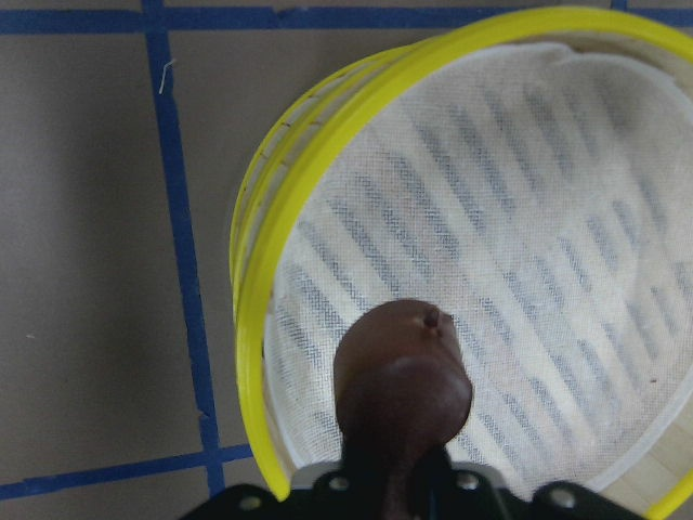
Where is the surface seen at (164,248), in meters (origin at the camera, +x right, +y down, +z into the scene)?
(-0.097, -0.005, 0.259)

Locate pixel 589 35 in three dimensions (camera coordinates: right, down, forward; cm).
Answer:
(7.5, -7.0, 15.7)

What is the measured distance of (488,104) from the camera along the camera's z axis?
0.618 ft

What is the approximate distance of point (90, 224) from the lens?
0.812 ft

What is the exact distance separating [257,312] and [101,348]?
0.151 metres

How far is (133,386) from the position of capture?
0.276 metres

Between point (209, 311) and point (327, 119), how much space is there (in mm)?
154

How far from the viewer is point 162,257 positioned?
0.852 feet

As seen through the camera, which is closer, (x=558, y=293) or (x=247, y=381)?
(x=247, y=381)

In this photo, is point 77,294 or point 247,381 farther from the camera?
point 77,294

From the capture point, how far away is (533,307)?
22.0 cm

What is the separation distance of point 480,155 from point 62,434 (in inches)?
10.36

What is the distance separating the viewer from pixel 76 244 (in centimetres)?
24.9

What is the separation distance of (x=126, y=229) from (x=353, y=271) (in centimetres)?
12.9

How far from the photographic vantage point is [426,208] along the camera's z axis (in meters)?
0.195

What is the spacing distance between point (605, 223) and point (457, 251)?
0.222ft

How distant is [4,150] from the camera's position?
23.0 centimetres

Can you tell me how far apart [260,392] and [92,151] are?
0.150 m

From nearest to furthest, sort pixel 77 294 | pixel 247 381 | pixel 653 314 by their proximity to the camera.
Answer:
pixel 247 381
pixel 653 314
pixel 77 294

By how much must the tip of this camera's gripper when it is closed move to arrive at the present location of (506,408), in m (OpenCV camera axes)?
(0.060, 0.011, 0.073)

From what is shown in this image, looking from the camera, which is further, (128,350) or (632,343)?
(128,350)

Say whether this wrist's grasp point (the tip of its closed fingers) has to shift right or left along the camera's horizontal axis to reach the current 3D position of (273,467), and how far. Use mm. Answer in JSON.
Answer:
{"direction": "left", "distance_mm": 40}

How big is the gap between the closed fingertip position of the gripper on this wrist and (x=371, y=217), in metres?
0.081

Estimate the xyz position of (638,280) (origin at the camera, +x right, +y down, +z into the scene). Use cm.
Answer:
(13.0, 0.9, 22.6)

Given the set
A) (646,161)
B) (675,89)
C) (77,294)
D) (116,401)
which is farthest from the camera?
(116,401)

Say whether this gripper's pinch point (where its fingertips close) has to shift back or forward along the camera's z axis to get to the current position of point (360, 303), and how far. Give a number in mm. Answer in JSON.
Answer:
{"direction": "forward", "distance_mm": 40}

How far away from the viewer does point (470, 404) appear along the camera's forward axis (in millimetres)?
128
